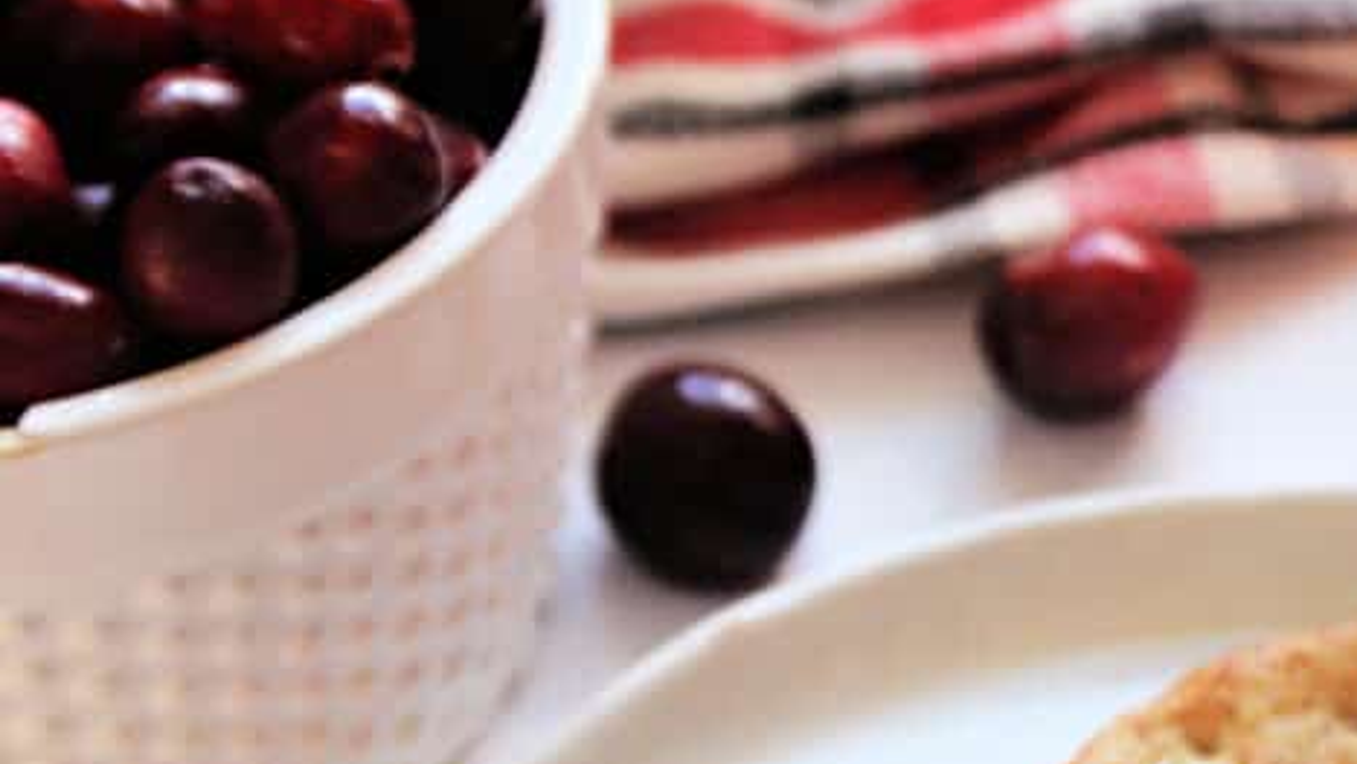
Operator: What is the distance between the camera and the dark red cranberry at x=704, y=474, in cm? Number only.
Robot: 42.9
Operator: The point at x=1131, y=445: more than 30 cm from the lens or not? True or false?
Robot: true
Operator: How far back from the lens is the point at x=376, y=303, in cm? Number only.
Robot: 38.5
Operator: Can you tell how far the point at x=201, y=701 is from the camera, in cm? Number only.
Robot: 39.6
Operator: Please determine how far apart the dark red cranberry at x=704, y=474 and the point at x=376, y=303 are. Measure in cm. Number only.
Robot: 5.0
